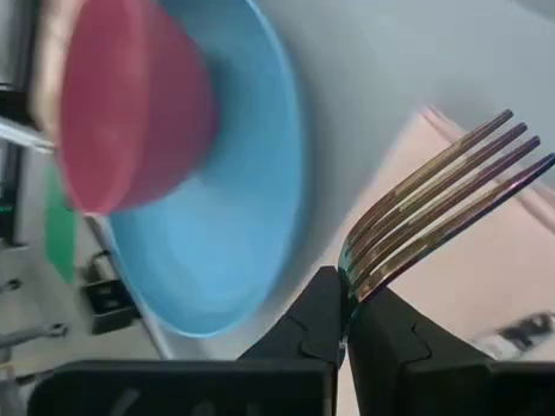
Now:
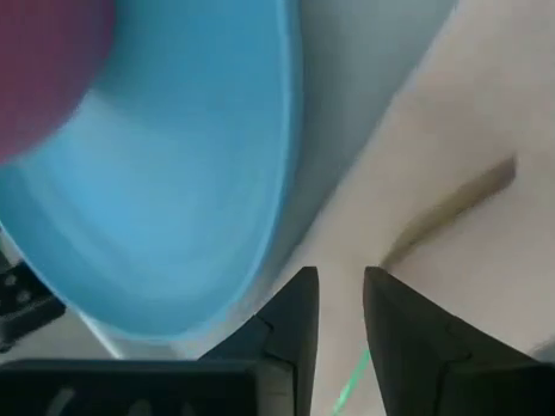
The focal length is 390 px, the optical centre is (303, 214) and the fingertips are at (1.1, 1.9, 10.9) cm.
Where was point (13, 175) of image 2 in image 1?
[131, 220]
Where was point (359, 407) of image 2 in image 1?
[342, 414]
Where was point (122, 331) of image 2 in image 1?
[179, 331]
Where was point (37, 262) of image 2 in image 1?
[133, 275]
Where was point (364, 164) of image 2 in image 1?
[350, 220]
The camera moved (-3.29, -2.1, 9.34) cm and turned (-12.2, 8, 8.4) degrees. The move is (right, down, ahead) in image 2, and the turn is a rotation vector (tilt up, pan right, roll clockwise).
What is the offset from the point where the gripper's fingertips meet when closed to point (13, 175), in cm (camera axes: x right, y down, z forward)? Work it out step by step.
Match in image 1: (131, 220)
Lens distortion: small
With the camera's turn undone = (131, 220) rotated by (12.2, -8, -8.4) degrees = (55, 165)
Shift in x = 55 - 13 = 42 px
Pixels from centre = 55 - 303 = -248 px
Depth = (focal length × move right - pixels from centre × move ahead) / shift = (390 × (-3.29) - (-248) × 9.34) / 42 = (-1283.1 - (-2316.32)) / 42 = 1033.22 / 42 = 24.6 cm
Right of the camera ≈ -18.5 cm
Down from the camera ≈ -2.5 cm
From the fingertips = (right, down, depth) - fingertips = (-18.5, -2.5, 24.6) - (1.1, 1.9, 10.9) = (-19.6, -4.4, 13.7) cm
Is that point where the fingertips would close? no
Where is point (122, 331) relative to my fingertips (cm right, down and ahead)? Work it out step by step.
Match in image 1: (179, 331)
Lens distortion: small
With the camera's turn undone = (179, 331) rotated by (12.2, -8, -8.4) degrees = (136, 269)
Shift in y = 269 - 331 = -62 px
Pixels from centre = 269 - 214 = 55 px
Depth = (focal length × move down - pixels from centre × move ahead) / shift = (390 × (-2.1) - 55 × 9.34) / (-62) = (-819 - 513.7) / (-62) = -1332.7 / (-62) = 21.5 cm
Right of the camera = (x - centre x) × depth / focal length = (122 - 303) × 21.5 / 390 = -10.0 cm
Down from the camera = (y - centre y) × depth / focal length = (331 - 214) × 21.5 / 390 = 6.5 cm
From the fingertips = (right, down, depth) - fingertips = (-10.0, 6.5, 21.5) - (1.1, 1.9, 10.9) = (-11.1, 4.6, 10.6) cm
Is that point where the fingertips would close? no
